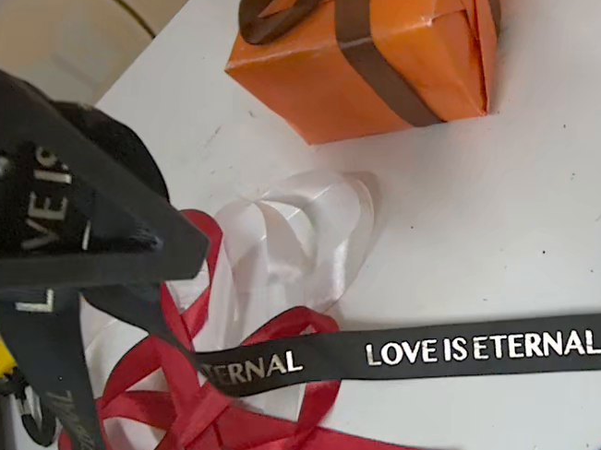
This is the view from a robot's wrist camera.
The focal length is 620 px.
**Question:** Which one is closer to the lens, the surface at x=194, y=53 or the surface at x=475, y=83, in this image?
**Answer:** surface at x=475, y=83

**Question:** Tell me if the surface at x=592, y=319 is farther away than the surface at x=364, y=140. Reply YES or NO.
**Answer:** NO.

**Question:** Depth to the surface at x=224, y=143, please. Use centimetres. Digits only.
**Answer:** 50.1

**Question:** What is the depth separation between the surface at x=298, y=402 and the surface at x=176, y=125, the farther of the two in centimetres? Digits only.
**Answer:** 19.4

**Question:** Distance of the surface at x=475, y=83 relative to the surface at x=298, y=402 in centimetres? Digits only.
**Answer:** 19.3

